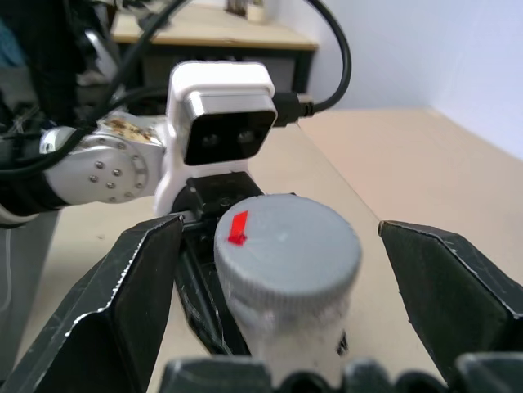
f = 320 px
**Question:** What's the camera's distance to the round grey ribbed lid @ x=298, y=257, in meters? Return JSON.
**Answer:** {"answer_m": 0.095}

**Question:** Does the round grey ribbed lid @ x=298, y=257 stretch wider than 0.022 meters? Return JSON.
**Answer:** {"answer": true}

